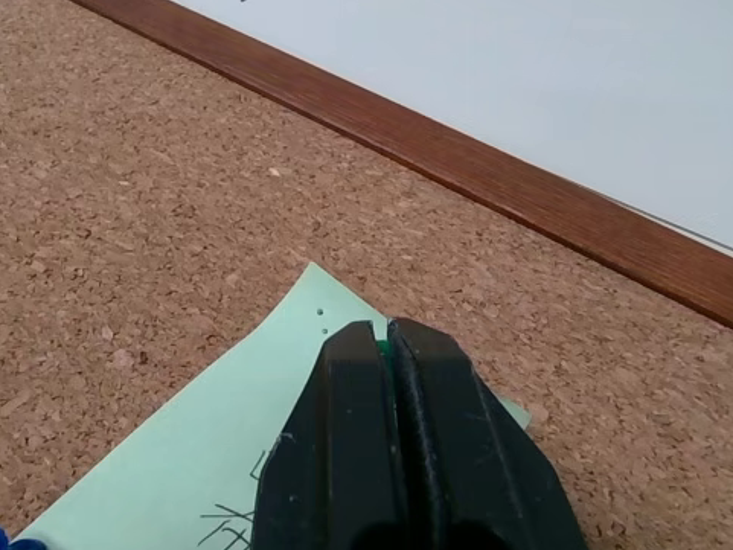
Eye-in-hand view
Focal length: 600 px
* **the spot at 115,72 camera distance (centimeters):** 16.5
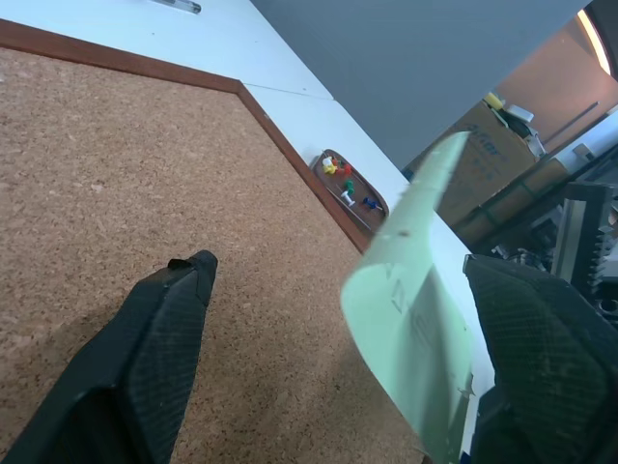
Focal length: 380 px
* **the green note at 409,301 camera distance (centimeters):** 10.1
